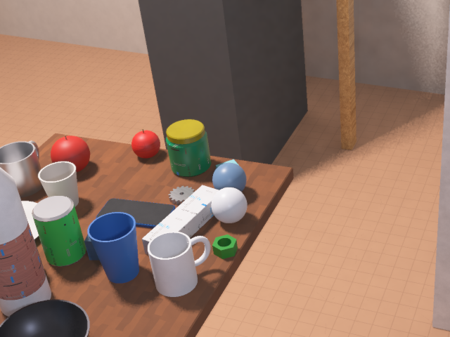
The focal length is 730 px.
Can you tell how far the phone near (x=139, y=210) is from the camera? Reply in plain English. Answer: I'd say 1.42 meters.
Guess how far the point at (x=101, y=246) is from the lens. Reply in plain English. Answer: It's 1.21 meters away.
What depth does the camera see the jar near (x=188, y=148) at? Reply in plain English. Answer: About 1.47 meters from the camera.
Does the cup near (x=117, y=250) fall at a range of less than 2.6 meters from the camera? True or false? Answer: True
